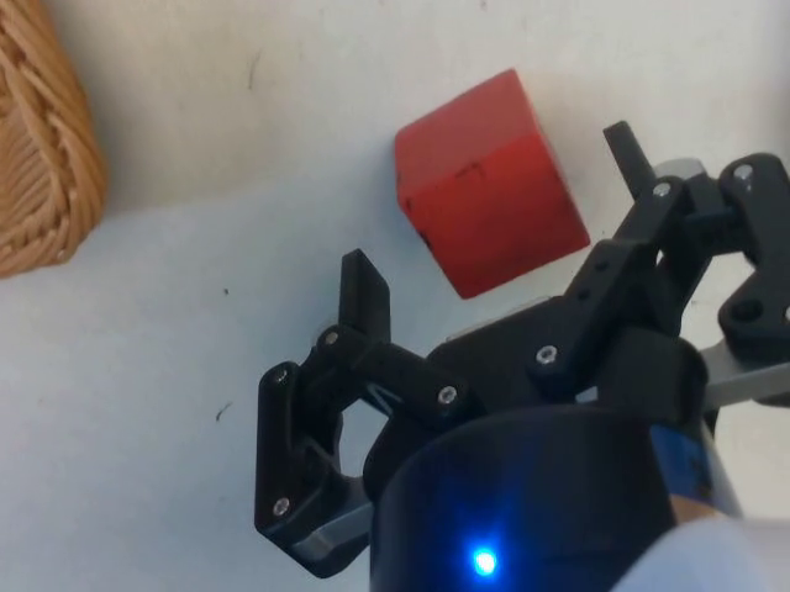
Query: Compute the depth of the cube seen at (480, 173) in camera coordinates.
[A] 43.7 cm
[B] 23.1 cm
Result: [B]
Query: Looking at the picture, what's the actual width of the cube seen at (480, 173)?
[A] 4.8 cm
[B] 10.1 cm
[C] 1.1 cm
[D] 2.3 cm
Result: [A]
